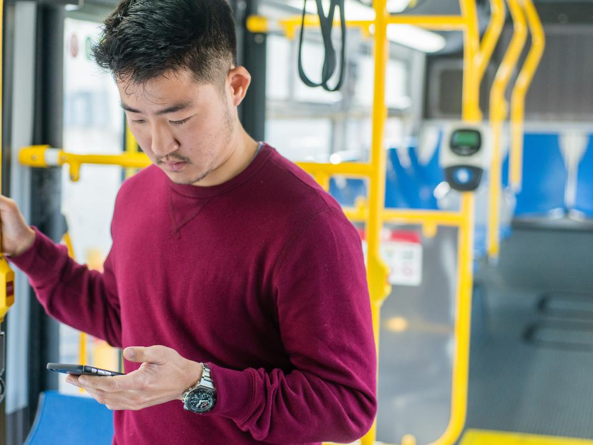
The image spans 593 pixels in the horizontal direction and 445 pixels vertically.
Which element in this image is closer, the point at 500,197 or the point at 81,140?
the point at 81,140

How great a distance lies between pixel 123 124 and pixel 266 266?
1.48 metres

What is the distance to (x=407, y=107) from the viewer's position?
871cm

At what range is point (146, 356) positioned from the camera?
112 centimetres

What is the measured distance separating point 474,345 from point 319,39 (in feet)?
10.4

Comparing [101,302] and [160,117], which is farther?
[101,302]

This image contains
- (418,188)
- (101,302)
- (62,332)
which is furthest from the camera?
(418,188)

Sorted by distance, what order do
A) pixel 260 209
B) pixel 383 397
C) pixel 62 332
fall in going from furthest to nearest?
1. pixel 383 397
2. pixel 62 332
3. pixel 260 209

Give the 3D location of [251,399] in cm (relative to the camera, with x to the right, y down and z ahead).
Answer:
(-7, 29, 124)

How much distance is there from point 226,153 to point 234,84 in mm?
129

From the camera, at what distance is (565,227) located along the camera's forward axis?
7.80 meters

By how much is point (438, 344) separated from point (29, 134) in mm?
2847

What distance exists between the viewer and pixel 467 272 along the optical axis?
124 inches

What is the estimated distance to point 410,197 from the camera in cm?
581

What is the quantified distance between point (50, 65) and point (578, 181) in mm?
6884

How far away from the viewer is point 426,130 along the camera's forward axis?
9494 mm

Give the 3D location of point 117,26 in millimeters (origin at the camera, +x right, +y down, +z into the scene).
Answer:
(-306, -336, 1281)

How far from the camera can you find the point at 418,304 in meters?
4.26

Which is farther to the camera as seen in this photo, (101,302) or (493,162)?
(493,162)

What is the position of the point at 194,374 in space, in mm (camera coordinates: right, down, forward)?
(-162, 243, 1192)

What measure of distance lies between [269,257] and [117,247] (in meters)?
0.45

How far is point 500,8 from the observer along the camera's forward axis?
3748 mm

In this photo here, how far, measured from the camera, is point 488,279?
7940 mm
